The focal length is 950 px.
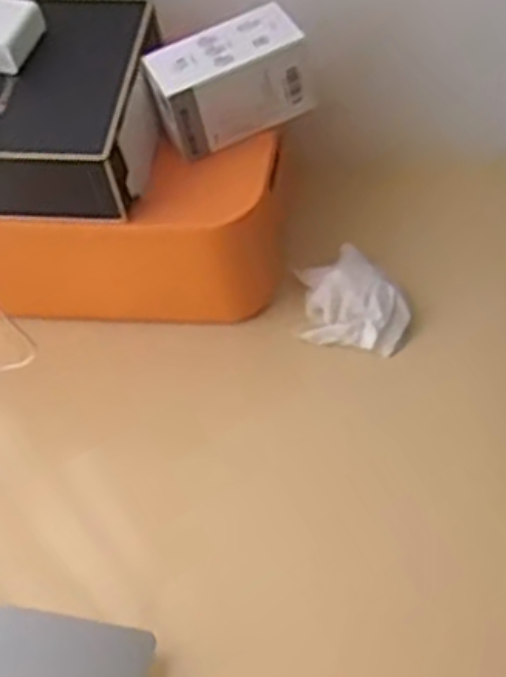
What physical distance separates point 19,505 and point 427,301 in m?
0.597

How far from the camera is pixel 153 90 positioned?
35.05 inches

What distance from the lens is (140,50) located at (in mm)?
877

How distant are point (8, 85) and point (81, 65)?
65mm

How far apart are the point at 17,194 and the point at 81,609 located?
2.459 feet

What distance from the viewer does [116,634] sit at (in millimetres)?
751

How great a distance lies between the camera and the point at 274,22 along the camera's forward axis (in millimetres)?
868

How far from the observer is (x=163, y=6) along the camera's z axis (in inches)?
53.07

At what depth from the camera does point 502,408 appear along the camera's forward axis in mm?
1266

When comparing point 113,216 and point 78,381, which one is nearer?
point 113,216

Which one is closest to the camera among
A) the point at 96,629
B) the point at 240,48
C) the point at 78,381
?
the point at 96,629

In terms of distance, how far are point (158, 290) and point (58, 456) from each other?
1.443ft

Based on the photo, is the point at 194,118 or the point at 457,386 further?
the point at 457,386

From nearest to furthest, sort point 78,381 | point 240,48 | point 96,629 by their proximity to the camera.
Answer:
point 96,629
point 240,48
point 78,381

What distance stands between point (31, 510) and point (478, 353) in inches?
24.74

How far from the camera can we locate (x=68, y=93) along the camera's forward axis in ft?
2.838

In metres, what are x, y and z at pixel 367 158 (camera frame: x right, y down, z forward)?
(0.157, -0.241, 1.313)

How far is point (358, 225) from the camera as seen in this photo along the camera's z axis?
1298 mm

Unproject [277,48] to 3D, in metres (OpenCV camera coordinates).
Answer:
(0.023, -0.249, 0.858)

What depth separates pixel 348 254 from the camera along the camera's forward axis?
3.153 feet

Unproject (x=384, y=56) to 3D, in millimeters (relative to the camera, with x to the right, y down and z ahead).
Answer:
(172, -361, 1264)

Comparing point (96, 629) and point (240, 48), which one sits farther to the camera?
point (240, 48)

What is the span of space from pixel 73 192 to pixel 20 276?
88 millimetres
